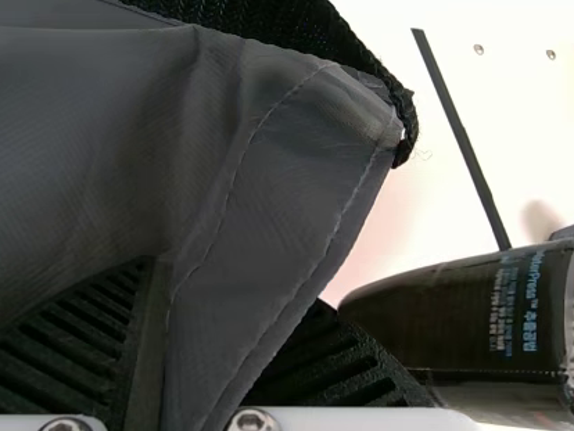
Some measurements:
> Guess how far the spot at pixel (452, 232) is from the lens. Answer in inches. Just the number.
19.3
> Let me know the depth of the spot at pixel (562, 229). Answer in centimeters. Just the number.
56.9
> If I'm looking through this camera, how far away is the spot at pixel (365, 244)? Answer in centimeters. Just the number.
42.9
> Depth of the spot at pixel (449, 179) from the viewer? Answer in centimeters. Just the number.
51.1
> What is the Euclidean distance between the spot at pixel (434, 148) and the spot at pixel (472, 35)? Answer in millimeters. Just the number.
180
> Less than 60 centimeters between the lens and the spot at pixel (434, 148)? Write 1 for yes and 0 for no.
1
